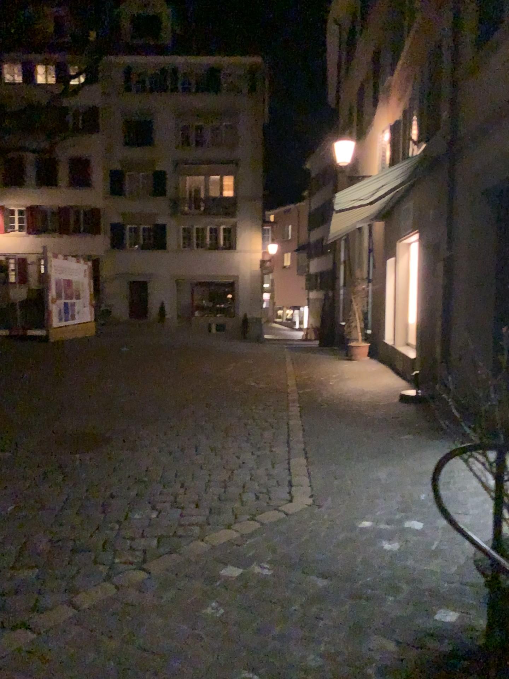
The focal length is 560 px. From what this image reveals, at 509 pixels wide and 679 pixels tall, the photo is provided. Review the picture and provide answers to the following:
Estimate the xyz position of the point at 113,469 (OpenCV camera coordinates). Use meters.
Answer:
(-1.10, 1.09, 4.43)

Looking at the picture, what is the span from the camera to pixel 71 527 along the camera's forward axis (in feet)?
11.3

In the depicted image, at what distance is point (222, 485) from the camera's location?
411cm

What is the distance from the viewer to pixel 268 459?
4.72 metres

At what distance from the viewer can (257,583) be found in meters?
2.75

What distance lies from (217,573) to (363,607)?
0.76 meters

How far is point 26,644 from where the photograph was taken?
2336 millimetres

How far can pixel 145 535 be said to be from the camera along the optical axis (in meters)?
3.31

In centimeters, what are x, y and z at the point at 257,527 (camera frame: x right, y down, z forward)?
(2, 118, 339)

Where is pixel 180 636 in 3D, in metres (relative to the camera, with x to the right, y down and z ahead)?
(-0.31, 1.28, 2.35)

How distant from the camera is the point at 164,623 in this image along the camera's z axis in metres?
2.44

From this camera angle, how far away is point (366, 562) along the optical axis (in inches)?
115

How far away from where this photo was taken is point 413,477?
4133 mm

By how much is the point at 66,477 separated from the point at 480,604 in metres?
3.02
